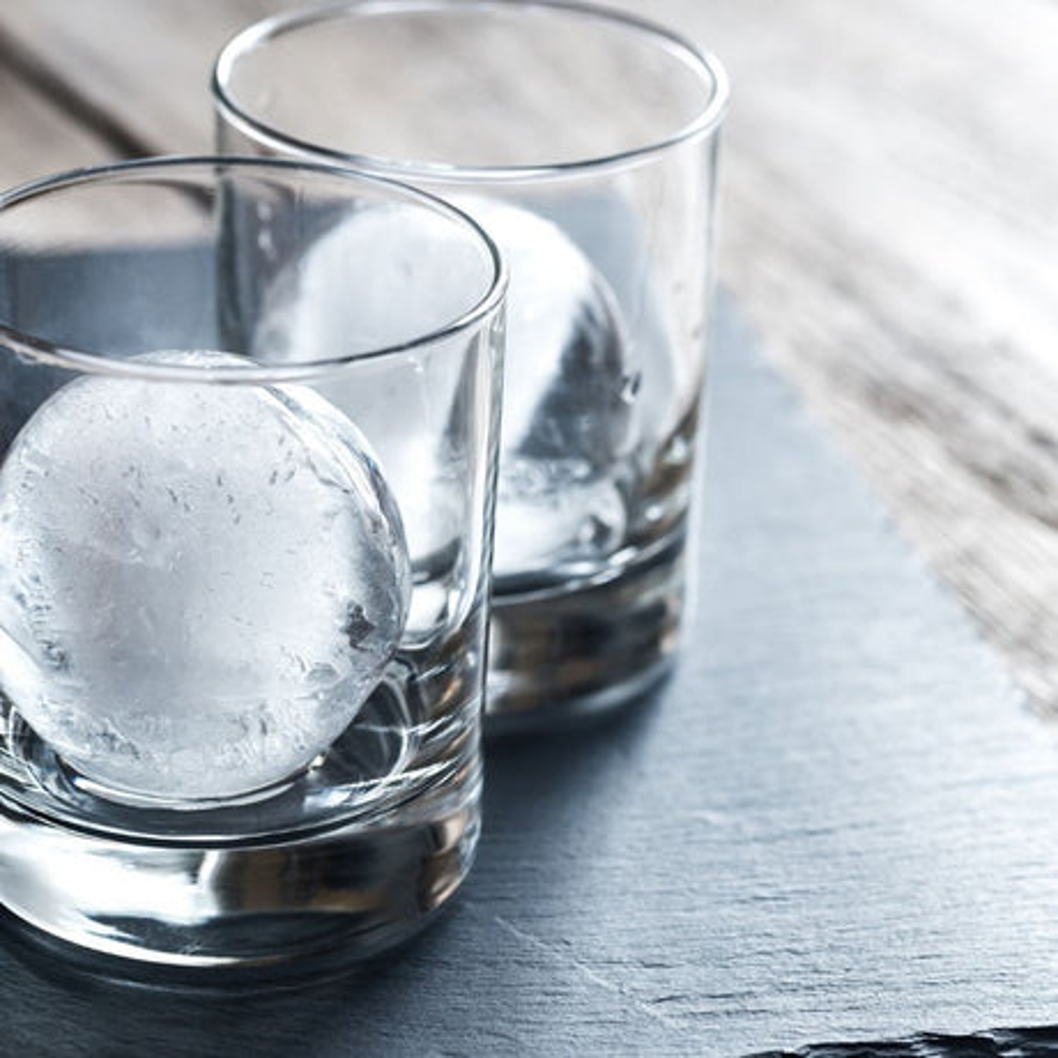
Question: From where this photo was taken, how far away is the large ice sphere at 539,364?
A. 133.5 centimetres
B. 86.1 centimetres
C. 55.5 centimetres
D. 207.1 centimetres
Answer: C. 55.5 centimetres

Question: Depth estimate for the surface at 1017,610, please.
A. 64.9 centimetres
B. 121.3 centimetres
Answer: A. 64.9 centimetres

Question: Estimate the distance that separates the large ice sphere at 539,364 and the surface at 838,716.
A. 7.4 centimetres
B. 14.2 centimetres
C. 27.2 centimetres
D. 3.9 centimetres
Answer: A. 7.4 centimetres

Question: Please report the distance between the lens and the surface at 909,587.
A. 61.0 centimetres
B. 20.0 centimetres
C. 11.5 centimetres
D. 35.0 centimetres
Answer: A. 61.0 centimetres

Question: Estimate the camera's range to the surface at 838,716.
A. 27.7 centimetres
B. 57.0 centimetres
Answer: B. 57.0 centimetres

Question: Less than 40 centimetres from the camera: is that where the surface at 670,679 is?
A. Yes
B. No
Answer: B. No

